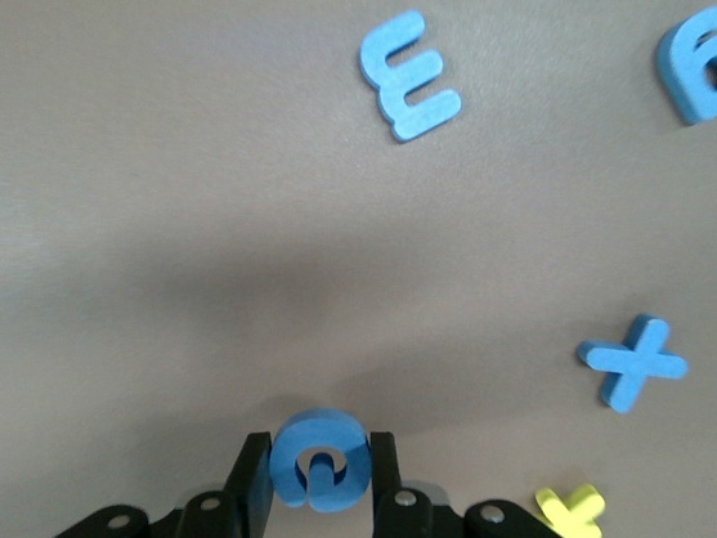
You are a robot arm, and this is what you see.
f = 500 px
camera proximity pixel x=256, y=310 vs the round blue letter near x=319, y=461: The round blue letter near x=319, y=461.
